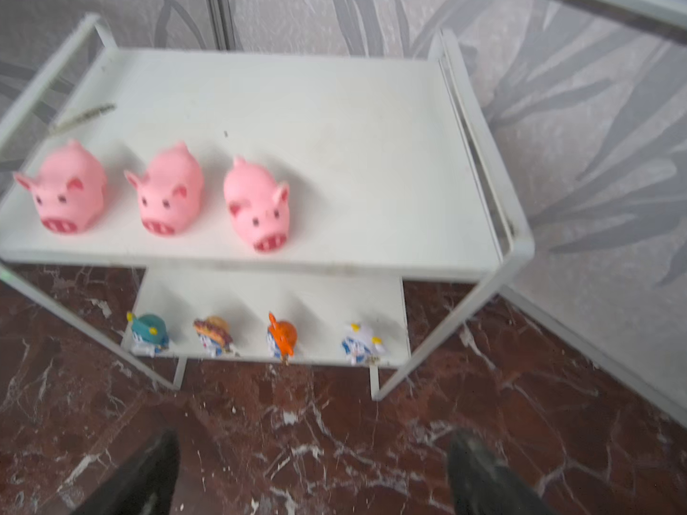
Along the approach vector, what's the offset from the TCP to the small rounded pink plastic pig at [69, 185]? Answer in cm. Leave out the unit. 10.3
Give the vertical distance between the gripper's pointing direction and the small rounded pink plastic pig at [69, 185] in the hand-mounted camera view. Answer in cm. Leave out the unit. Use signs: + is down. -4.4
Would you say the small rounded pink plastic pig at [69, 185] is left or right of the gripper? left
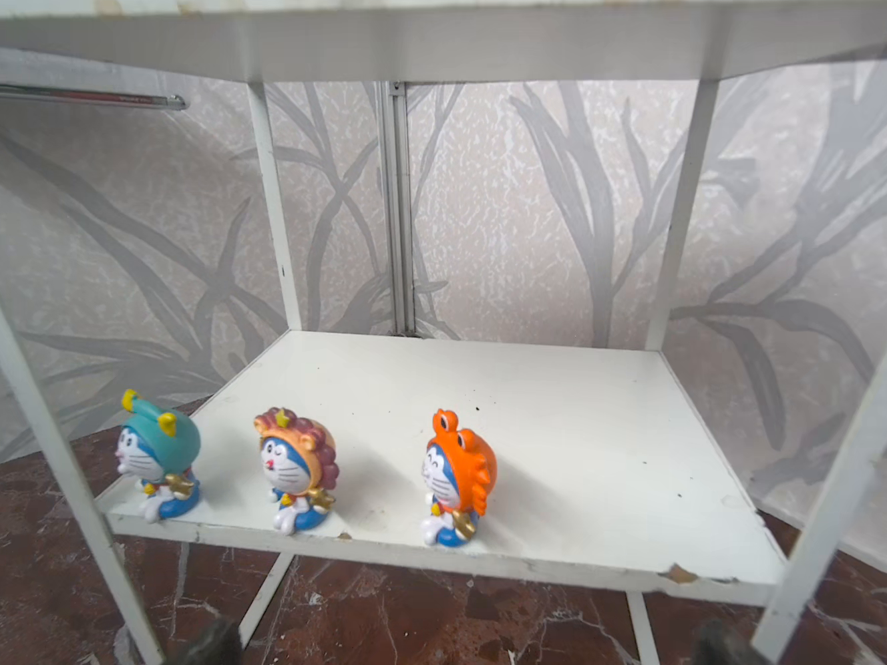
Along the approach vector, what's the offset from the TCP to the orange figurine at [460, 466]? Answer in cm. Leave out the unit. 6.8
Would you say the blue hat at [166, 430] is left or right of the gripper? left
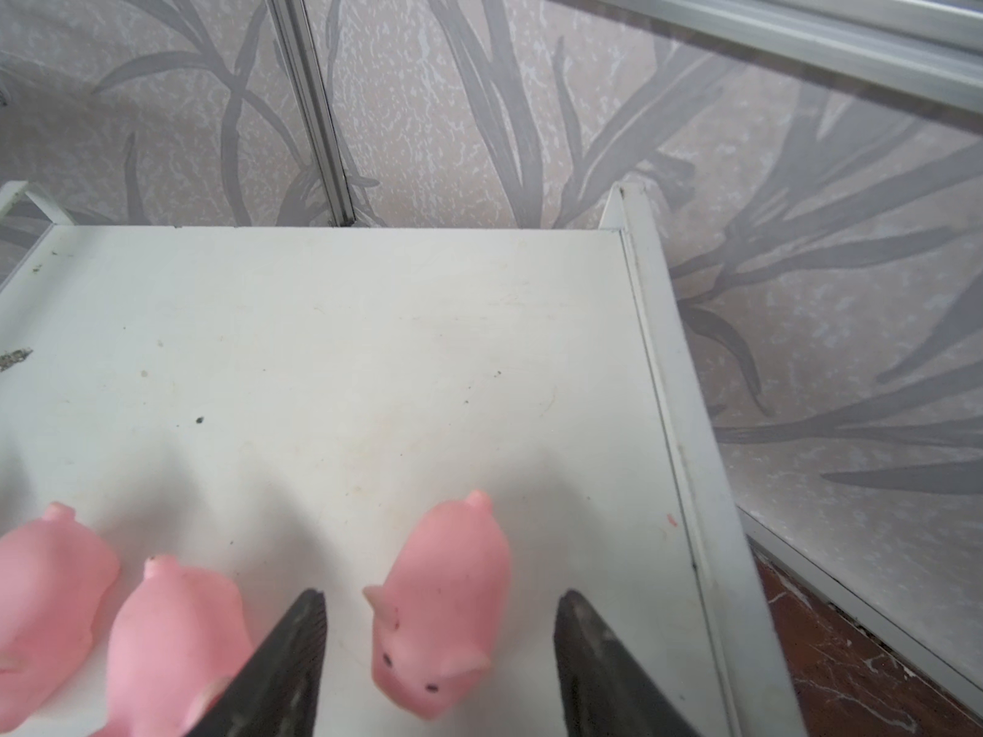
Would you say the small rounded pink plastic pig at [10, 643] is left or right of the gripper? left
